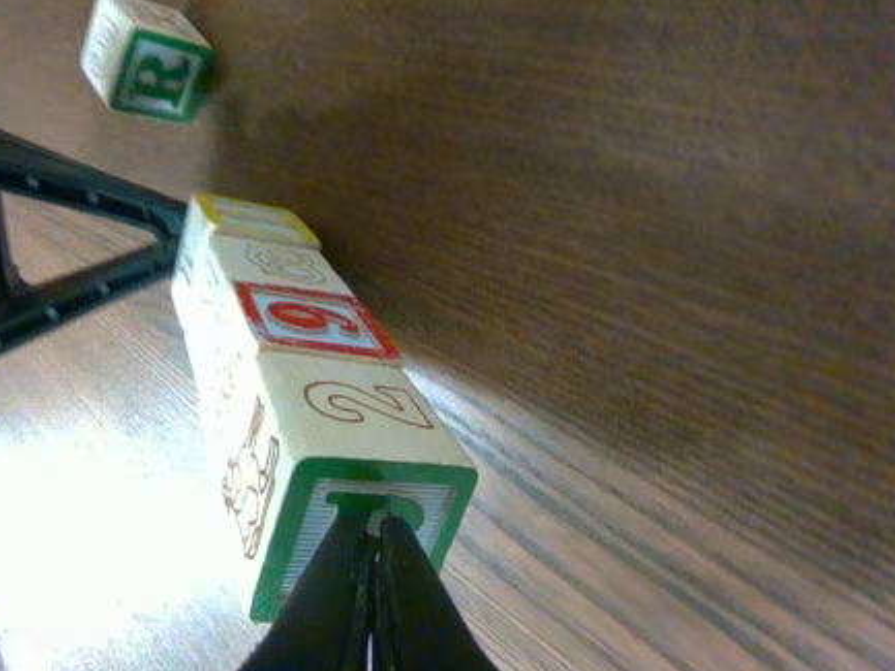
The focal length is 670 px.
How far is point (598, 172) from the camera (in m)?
0.131
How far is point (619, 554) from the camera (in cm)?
12.8
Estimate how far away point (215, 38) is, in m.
0.230
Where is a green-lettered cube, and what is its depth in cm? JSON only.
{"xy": [145, 48], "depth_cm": 21.7}
